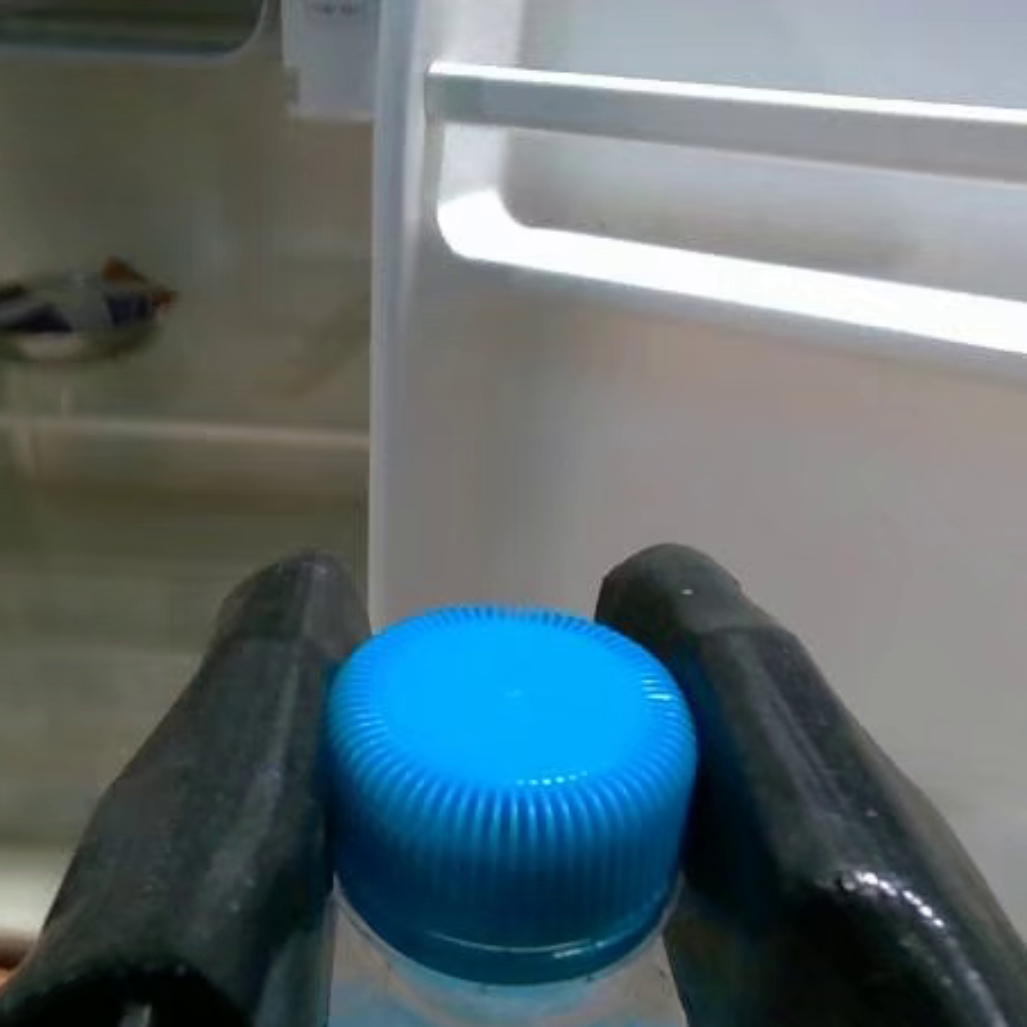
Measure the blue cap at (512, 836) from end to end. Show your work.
Physical size ≈ 3.1 cm
Edge pixels: (512, 608), (512, 982)
Apparent size = 982 − 608 = 374 px
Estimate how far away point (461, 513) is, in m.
0.380
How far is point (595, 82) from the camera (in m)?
0.240
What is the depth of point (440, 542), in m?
0.374
